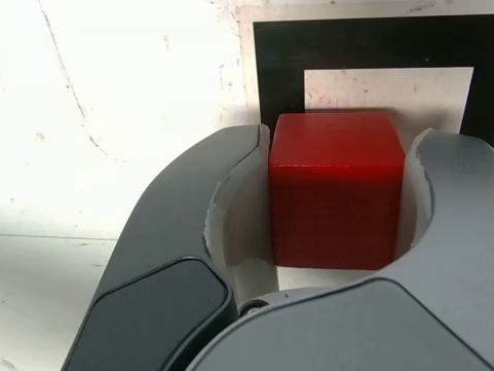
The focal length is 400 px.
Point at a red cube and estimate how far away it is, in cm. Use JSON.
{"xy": [337, 163], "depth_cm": 11.2}
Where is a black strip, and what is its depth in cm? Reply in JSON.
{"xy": [492, 43], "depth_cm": 13.9}
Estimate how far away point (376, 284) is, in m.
0.06
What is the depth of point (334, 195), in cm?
11.4
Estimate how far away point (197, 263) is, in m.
0.07
